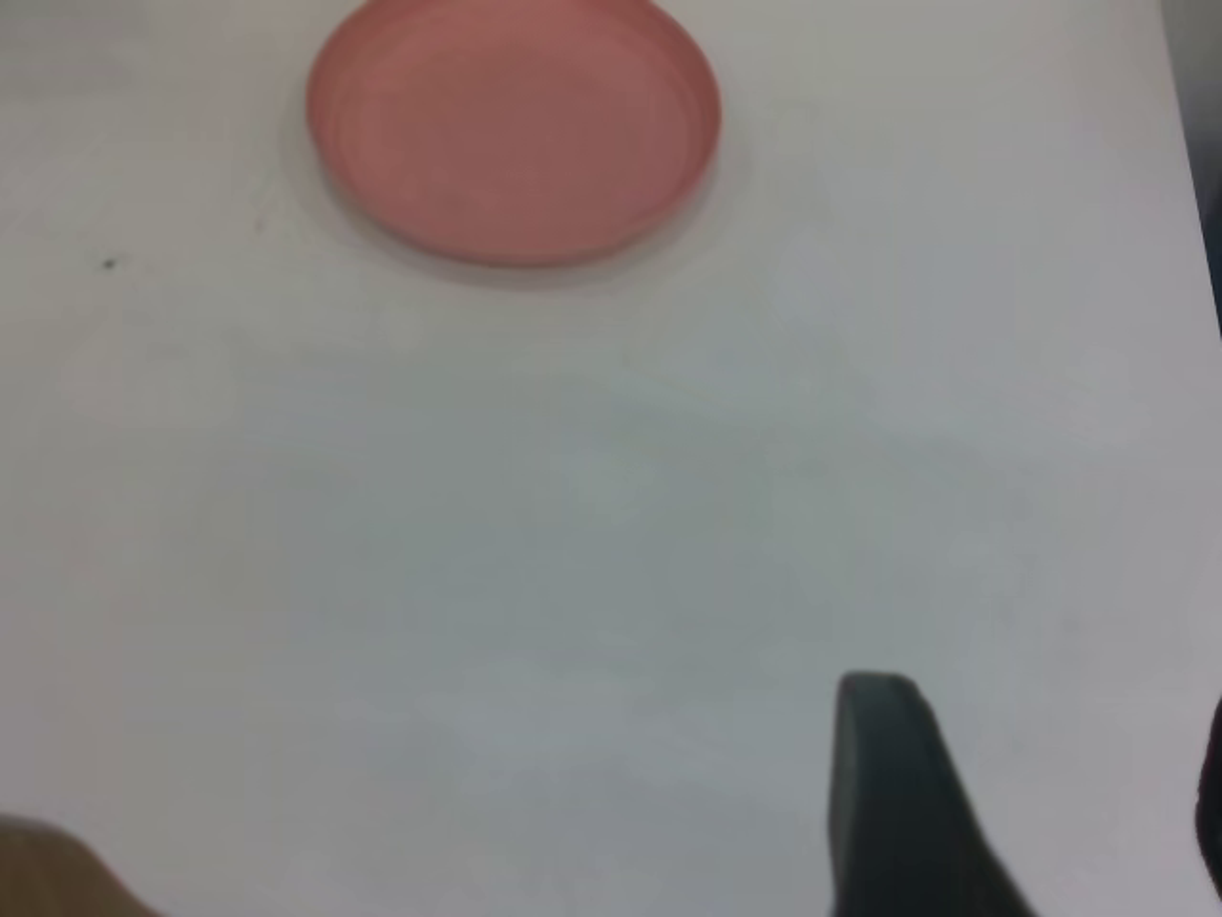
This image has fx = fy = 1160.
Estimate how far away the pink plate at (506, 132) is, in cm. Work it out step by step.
Actual span ≈ 19.9 cm
Edges: (314, 132), (718, 132)
Span in the image = 718 − 314 = 404 px
Depth = focal length × actual span ÷ span in the image = 1160 × 19.9 ÷ 404 = 57.1 cm
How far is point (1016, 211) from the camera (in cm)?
58.1
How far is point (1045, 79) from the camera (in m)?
0.633
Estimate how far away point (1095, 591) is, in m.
0.474
